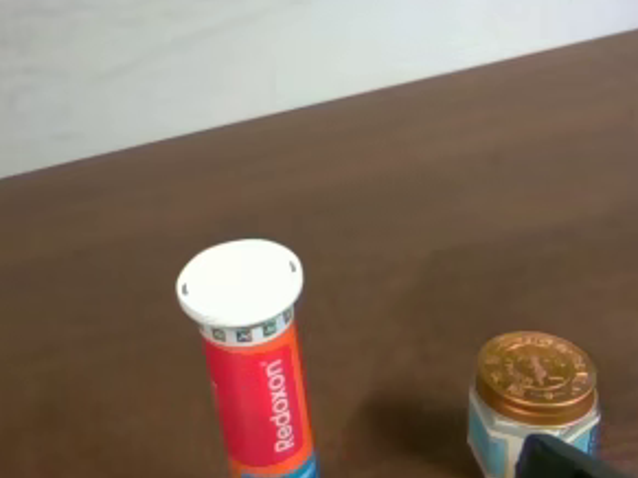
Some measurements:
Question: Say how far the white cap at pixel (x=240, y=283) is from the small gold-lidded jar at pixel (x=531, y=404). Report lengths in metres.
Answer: Approximately 0.127m.

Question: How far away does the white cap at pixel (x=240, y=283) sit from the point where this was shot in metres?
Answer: Approximately 0.180m.

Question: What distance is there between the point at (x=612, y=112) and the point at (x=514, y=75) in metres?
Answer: Approximately 0.105m.

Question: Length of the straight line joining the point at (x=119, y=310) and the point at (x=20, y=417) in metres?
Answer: Approximately 0.090m.

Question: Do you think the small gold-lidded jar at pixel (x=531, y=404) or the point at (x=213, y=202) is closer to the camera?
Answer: The small gold-lidded jar at pixel (x=531, y=404).

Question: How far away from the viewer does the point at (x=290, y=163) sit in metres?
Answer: Approximately 0.545m.

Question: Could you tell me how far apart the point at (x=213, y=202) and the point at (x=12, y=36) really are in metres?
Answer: Approximately 0.215m.

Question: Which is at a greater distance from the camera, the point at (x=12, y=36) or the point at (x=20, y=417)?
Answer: The point at (x=12, y=36).

